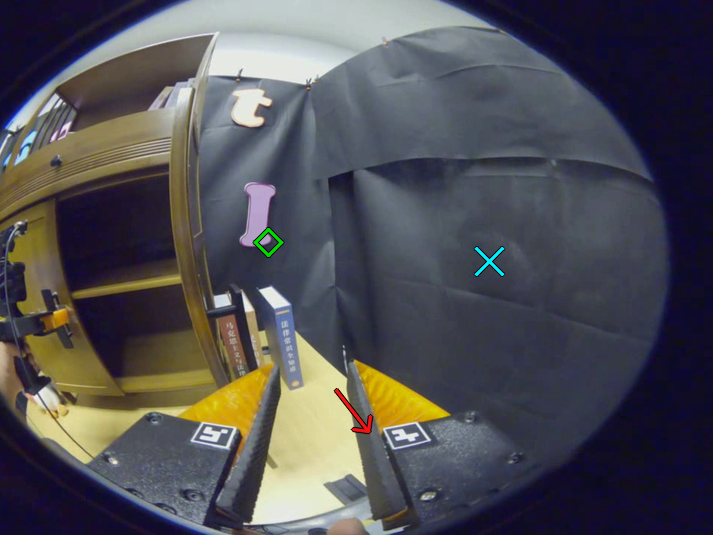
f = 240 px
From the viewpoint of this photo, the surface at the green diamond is 1082mm away.
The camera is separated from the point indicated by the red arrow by 72mm.
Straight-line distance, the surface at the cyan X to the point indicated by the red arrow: 605mm.
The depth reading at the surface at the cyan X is 559mm.
